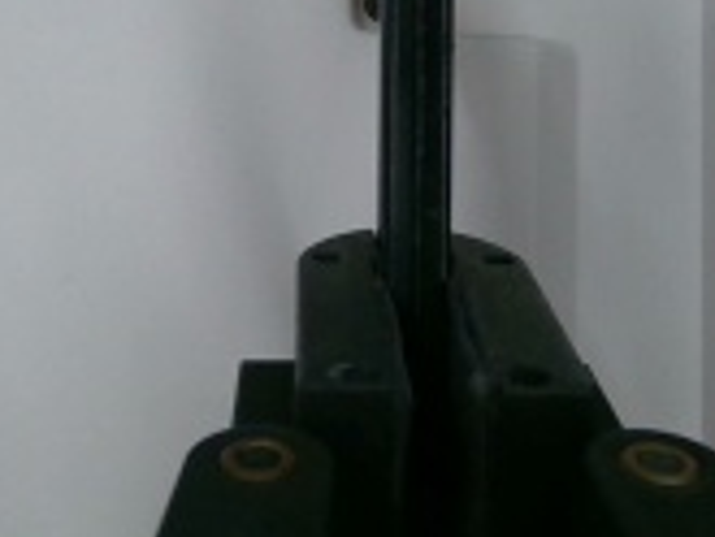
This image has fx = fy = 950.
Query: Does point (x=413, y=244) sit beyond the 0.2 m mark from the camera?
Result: Nope.
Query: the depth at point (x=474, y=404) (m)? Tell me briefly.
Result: In this image, the depth of point (x=474, y=404) is roughly 0.079 m.
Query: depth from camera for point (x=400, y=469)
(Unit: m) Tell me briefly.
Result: From where the picture was taken, point (x=400, y=469) is about 0.078 m away.
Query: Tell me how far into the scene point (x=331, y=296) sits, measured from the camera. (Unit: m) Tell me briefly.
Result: Point (x=331, y=296) has a depth from the camera of 0.093 m.
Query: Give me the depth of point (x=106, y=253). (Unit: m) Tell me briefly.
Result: The distance between the lens and point (x=106, y=253) is 0.140 m.
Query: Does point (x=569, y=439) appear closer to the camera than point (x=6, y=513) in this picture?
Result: Yep.
